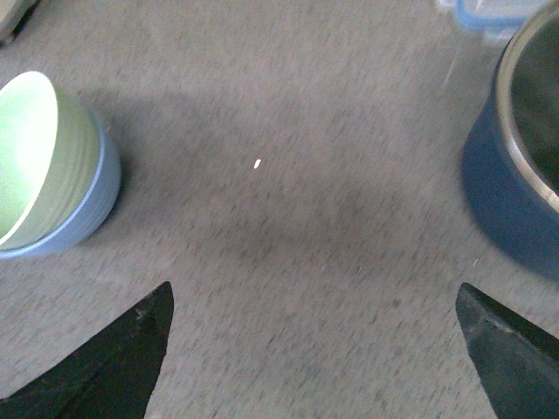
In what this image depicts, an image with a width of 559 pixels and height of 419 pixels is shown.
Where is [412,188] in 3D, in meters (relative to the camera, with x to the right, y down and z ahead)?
(0.103, -0.020, 0.268)

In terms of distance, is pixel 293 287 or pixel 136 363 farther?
pixel 293 287

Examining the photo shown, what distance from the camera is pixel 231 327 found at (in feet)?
0.83

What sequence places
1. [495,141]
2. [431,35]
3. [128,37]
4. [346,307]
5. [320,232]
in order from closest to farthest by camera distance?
[495,141] < [346,307] < [320,232] < [431,35] < [128,37]

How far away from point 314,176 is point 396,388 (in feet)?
0.54

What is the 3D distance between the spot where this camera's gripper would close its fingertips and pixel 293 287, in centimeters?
15.9

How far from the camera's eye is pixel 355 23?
0.34 m

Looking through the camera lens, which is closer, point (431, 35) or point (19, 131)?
point (19, 131)

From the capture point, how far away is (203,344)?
0.25m

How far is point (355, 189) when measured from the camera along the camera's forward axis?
0.908 ft

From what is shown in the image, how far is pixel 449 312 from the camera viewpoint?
23.1 cm

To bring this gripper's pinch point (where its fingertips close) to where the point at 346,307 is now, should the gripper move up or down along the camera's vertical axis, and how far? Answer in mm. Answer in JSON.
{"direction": "down", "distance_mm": 44}

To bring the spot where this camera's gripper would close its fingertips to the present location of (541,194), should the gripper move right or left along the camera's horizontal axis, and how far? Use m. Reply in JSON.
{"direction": "right", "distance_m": 0.112}

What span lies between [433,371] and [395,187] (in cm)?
13.2

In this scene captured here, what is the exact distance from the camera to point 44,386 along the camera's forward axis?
6.1 centimetres

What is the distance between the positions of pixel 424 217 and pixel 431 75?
0.446 ft

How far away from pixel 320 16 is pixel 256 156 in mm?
174

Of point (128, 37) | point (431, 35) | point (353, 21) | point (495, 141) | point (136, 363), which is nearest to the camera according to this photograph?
point (136, 363)

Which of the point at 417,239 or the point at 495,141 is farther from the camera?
the point at 417,239

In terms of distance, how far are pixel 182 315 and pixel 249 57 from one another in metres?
0.26

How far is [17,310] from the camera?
29.0 centimetres

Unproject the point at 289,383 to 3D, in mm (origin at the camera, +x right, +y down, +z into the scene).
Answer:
(6, 114, 233)

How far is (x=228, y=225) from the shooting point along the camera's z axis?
285mm

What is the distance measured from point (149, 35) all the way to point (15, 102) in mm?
173

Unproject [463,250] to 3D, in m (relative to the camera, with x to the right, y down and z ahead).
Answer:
(0.129, 0.026, 0.244)

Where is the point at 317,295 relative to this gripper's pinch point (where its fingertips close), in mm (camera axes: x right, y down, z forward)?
(19, 36, 151)

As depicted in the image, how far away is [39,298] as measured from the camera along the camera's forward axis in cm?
29.1
